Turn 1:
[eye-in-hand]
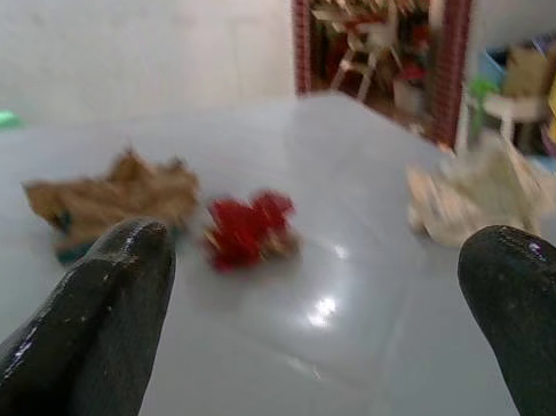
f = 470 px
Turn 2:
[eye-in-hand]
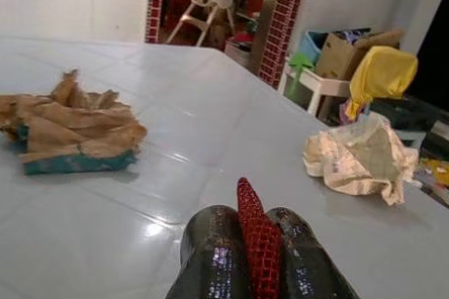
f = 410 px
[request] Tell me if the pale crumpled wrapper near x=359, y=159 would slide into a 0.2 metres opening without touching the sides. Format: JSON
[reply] {"result": true}
